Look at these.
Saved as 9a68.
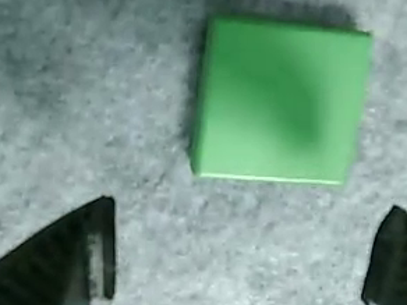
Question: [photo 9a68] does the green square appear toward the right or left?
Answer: Right

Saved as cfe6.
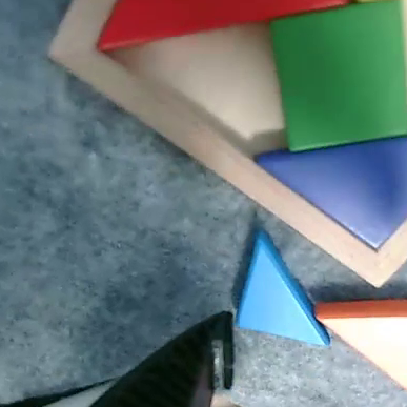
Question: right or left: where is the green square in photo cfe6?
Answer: Right

